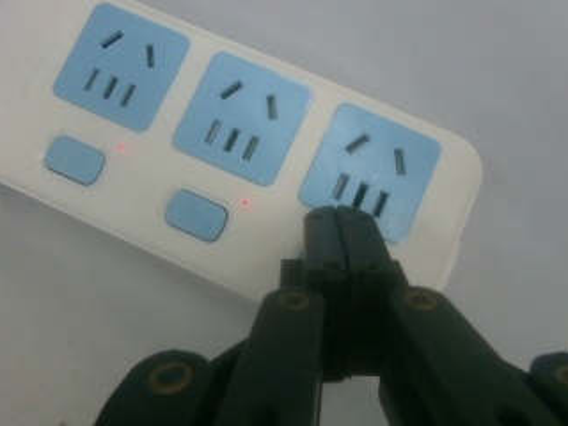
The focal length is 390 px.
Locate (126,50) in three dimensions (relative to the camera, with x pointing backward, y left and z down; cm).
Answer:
(-12.4, 5.0, -5.2)

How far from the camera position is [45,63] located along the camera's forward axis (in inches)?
4.95

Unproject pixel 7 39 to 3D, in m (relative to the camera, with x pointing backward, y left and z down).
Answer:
(-0.127, 0.089, -0.056)

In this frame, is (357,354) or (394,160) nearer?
(357,354)

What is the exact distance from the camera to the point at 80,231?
5.88 inches

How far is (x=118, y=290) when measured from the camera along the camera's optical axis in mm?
146

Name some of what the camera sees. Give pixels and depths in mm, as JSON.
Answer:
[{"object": "strip", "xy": [192, 151], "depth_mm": 119}]

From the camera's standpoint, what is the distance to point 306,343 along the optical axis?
61mm

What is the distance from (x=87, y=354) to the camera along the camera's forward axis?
0.14m

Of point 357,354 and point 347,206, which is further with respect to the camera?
point 347,206

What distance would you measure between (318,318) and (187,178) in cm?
6.9

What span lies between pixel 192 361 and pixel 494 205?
12.7 centimetres

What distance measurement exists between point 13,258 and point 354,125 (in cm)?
13.5

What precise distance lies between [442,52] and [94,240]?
15.3 centimetres

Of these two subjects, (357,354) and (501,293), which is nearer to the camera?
(357,354)

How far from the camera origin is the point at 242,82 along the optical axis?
121 mm

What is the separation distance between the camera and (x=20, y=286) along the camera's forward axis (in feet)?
0.49

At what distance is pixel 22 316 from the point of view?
0.15m
